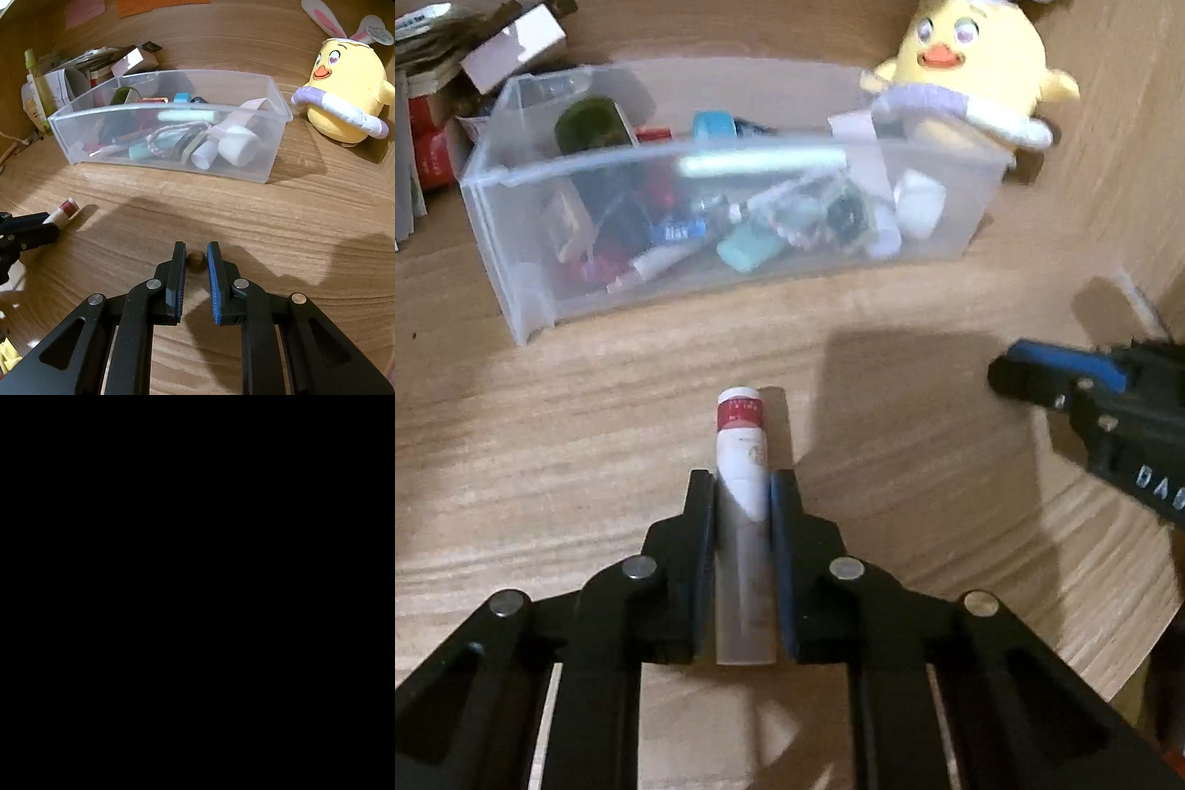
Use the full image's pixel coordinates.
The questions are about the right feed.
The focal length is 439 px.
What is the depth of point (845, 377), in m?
0.175
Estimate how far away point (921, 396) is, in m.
0.173
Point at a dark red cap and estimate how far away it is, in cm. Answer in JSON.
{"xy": [741, 414], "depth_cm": 13.5}
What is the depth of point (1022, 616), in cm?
11.4
